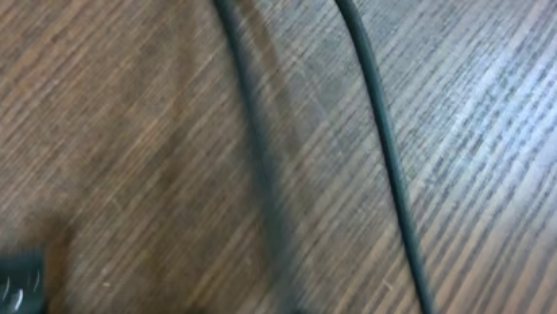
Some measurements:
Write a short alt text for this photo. Blurry close-up of dark cables over a brown wood-grain surface.
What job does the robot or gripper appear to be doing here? It may be handling or moving cables on a table, though the photo doesn't show enough to be certain.
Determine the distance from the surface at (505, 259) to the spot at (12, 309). 5.5 inches.
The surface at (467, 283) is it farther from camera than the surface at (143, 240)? Yes.
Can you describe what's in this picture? Two dark cable-like lengths, one of them badly blurred, run down over a brown wood-grain surface with a bright sheen on the right, and part of a dark object shows in the bottom-left corner.
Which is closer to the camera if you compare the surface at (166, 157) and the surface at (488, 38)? The surface at (166, 157).
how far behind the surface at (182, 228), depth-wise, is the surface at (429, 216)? 0.9 inches.
